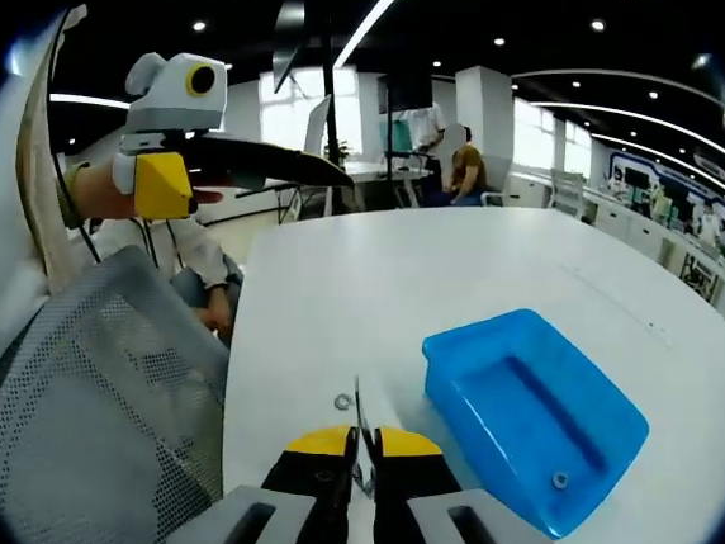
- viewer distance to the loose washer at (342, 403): 195 millimetres
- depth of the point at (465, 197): 1980 millimetres
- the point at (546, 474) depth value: 111 millimetres
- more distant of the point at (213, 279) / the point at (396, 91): the point at (396, 91)
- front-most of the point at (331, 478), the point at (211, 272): the point at (331, 478)
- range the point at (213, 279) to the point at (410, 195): 1800 millimetres
